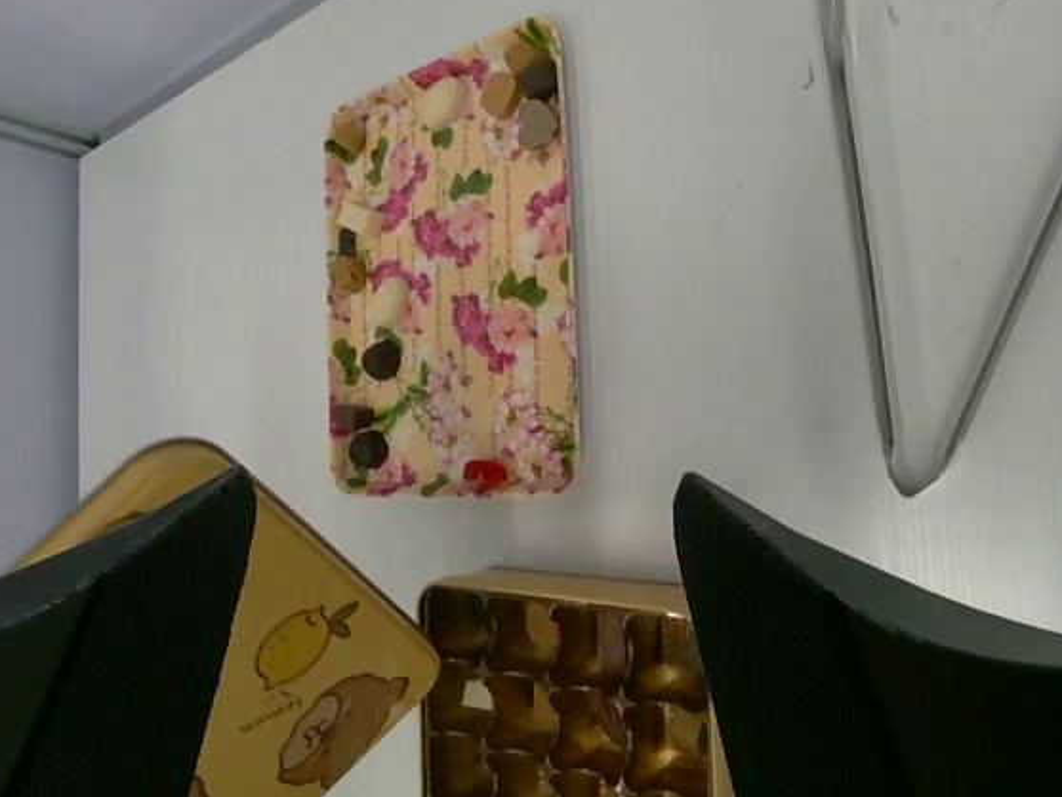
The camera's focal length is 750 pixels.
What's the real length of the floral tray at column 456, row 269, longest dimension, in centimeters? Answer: 30.0 centimeters
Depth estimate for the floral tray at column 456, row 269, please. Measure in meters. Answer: 0.501 meters
